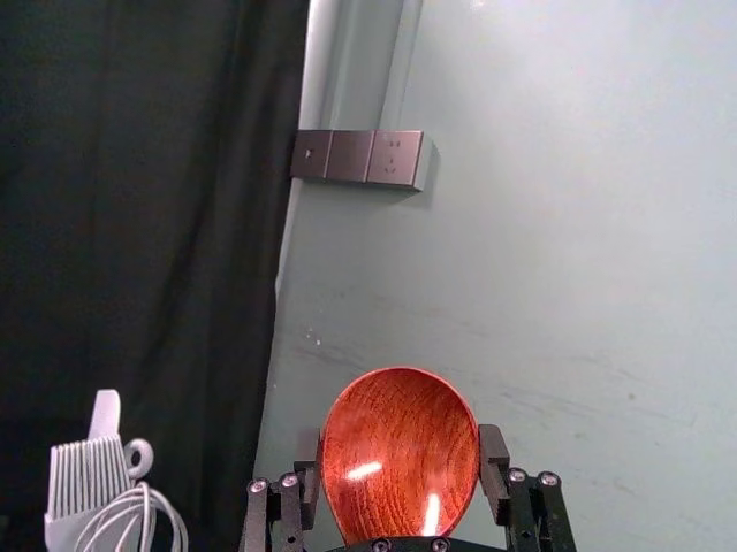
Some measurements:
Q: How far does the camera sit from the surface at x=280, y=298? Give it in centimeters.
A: 89.6
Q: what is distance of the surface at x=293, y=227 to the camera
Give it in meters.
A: 0.884
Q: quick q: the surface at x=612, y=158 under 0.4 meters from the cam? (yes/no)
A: No.
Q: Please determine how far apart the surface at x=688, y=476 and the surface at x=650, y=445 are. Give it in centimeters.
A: 4.7
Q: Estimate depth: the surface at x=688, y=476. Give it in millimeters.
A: 527
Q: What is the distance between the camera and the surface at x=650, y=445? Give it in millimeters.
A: 549
